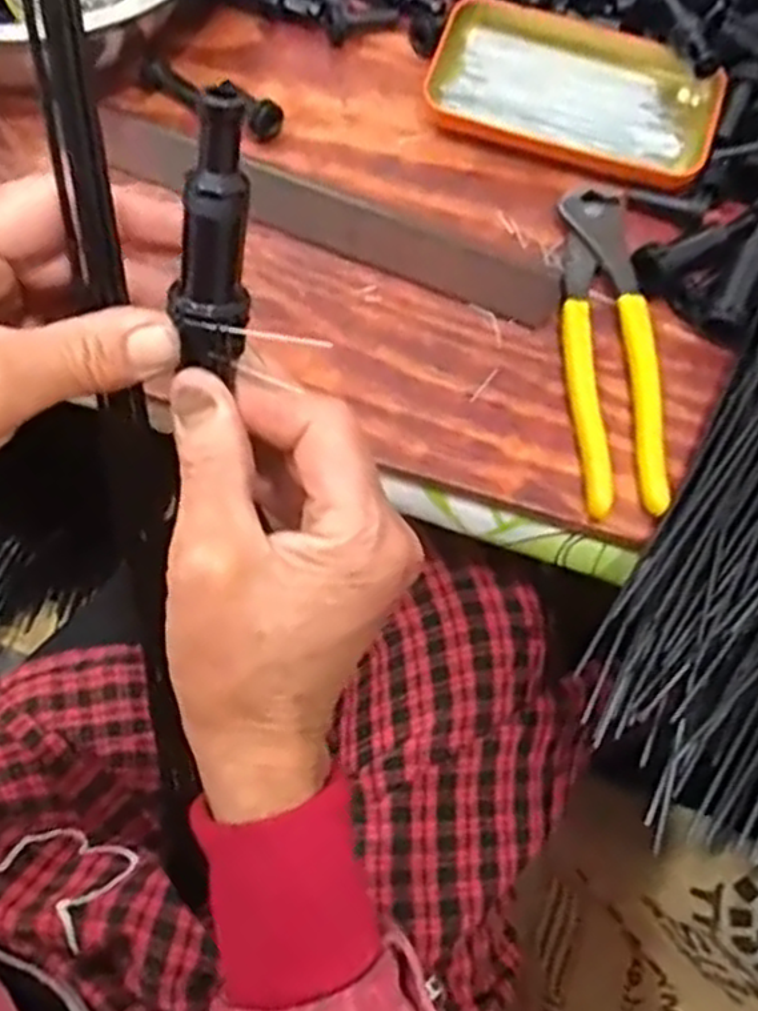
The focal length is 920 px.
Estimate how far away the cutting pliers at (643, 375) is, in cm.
42.9
